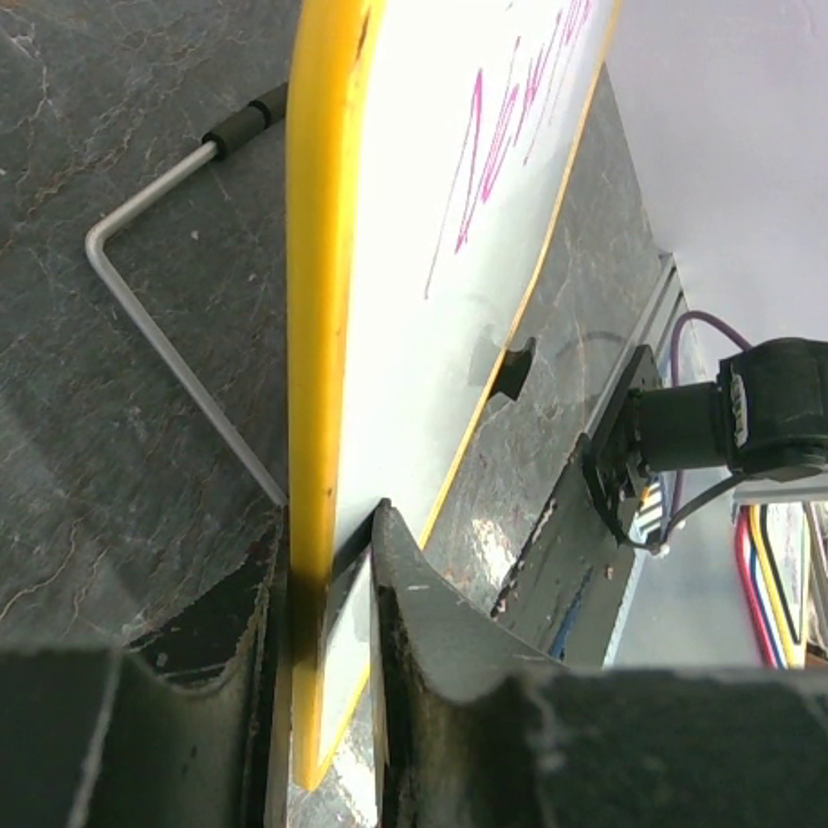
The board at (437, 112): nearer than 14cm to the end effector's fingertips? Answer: Yep
